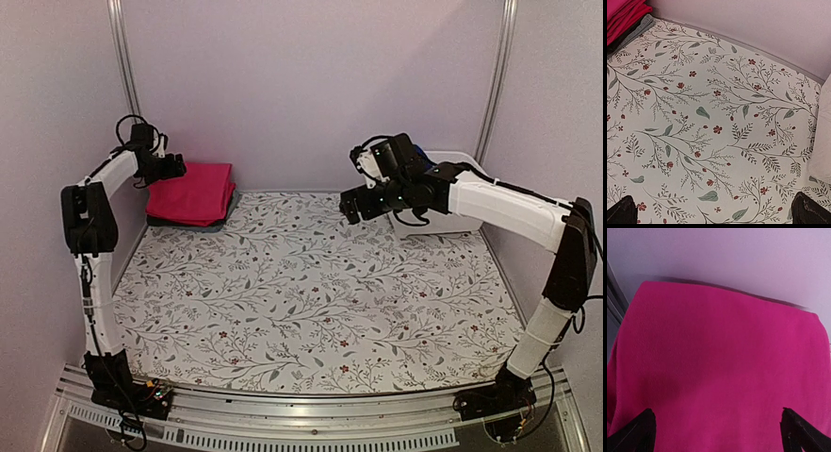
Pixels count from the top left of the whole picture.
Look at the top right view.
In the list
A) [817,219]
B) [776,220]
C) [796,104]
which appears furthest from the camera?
[796,104]

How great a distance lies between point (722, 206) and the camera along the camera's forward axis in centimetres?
28.3

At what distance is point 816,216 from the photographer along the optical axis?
6.7 centimetres

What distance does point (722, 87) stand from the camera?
15.37 inches

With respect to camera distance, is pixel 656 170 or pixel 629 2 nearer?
pixel 656 170

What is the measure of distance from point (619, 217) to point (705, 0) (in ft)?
1.548

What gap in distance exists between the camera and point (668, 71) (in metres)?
0.402

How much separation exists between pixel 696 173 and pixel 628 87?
0.243 metres

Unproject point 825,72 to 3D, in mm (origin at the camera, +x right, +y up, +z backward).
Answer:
(277, 102, -415)

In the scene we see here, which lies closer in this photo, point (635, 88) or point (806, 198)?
point (806, 198)

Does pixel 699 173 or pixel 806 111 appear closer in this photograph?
pixel 699 173

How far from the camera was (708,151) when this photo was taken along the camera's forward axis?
1.069 feet

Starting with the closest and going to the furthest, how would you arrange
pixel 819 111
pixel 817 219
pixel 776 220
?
1. pixel 817 219
2. pixel 776 220
3. pixel 819 111

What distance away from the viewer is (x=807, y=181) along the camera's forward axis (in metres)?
0.309

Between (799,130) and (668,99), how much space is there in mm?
280

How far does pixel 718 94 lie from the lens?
1.250ft

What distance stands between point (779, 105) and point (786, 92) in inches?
1.73

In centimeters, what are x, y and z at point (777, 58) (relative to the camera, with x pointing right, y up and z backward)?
(14.9, 13.7, -44.0)

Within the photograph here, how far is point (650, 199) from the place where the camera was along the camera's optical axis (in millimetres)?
278

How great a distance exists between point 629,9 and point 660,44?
130 millimetres

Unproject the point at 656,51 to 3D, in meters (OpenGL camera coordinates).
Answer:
(-0.157, 0.153, -0.428)

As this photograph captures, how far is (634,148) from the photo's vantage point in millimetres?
317

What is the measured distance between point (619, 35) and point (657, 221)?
44.2 cm
